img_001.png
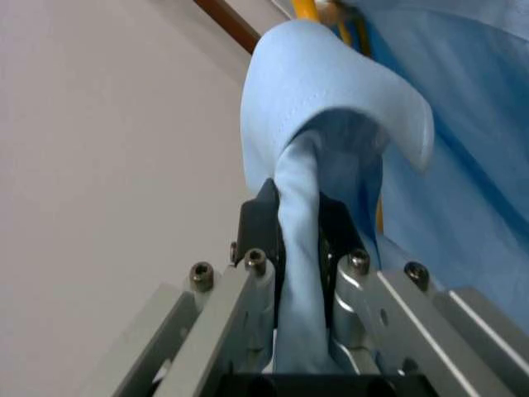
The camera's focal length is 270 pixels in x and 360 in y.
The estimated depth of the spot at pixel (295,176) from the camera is 12 cm.
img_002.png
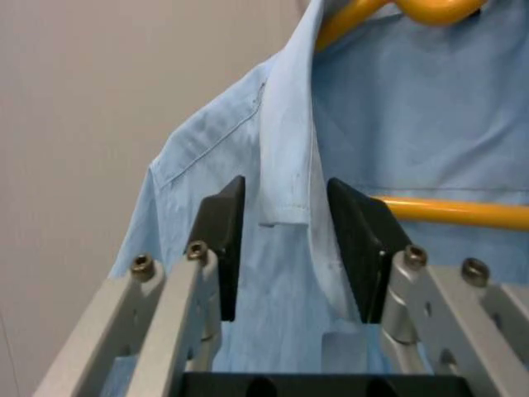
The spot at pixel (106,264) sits 42 cm from the camera.
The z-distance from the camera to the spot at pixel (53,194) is 39 cm.
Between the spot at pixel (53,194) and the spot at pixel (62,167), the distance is 3 cm.
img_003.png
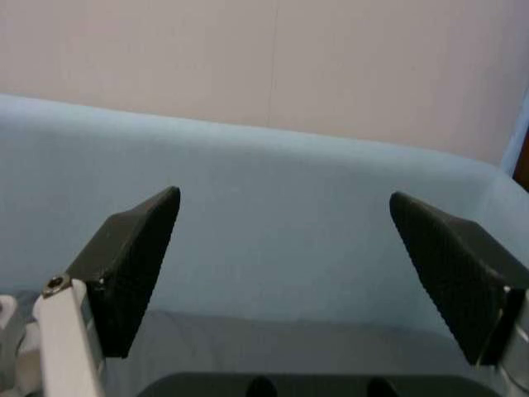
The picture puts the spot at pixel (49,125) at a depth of 32 cm.
